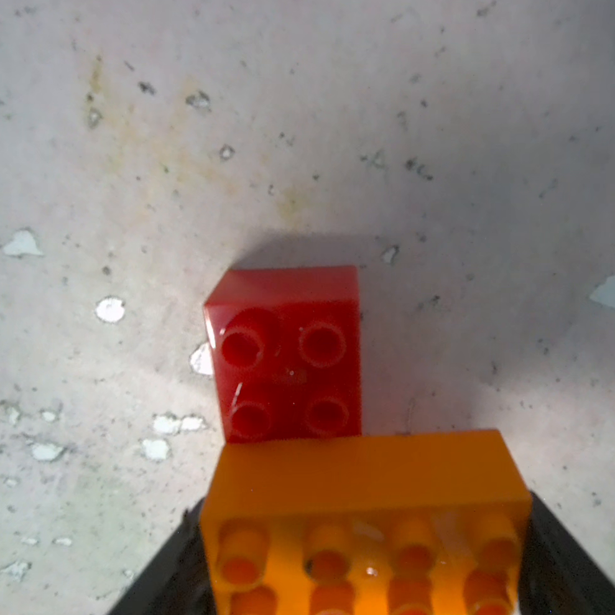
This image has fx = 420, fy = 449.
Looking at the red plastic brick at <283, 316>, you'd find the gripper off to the right in this shot.
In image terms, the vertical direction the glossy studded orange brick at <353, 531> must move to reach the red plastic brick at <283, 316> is up.
